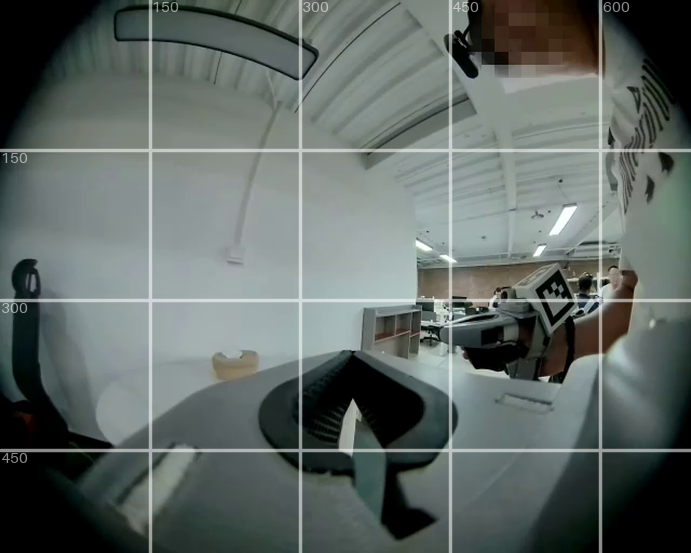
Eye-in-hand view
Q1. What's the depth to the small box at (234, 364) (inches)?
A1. 24 inches

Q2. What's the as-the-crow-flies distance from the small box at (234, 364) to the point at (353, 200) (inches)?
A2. 57 inches

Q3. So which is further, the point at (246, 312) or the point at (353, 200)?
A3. the point at (353, 200)

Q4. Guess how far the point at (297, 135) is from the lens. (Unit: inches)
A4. 41 inches

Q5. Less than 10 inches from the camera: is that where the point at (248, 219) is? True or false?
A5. false

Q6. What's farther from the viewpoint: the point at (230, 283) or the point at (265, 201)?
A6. the point at (265, 201)

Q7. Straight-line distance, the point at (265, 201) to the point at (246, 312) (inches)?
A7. 27 inches

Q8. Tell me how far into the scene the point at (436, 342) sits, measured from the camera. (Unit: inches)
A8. 149 inches

